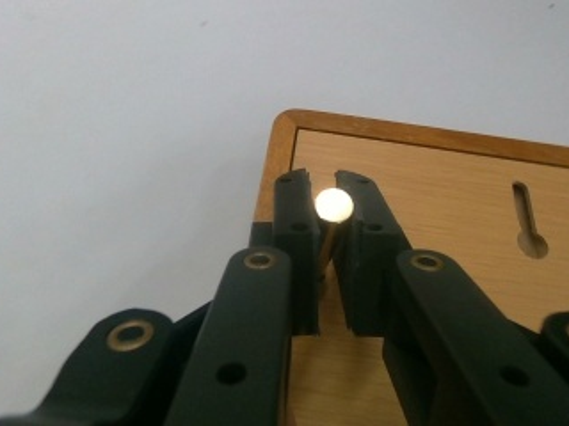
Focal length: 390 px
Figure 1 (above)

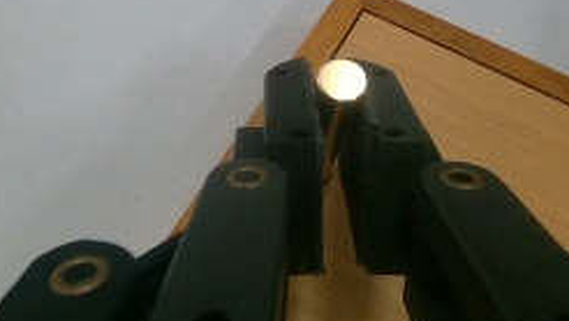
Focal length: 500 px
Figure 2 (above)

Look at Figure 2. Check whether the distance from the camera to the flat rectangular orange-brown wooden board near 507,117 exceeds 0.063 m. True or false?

true

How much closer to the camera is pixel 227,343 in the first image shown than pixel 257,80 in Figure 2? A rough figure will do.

0.09 m

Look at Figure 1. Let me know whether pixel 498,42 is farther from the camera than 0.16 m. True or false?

true

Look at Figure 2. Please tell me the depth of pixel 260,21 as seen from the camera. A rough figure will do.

about 0.15 m

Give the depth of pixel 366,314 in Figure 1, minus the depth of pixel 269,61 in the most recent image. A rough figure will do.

-0.06 m

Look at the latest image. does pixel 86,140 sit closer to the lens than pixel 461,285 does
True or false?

false

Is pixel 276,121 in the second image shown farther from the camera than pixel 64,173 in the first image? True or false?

false

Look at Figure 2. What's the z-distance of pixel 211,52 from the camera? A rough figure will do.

about 0.14 m

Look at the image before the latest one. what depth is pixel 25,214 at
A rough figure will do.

about 0.16 m

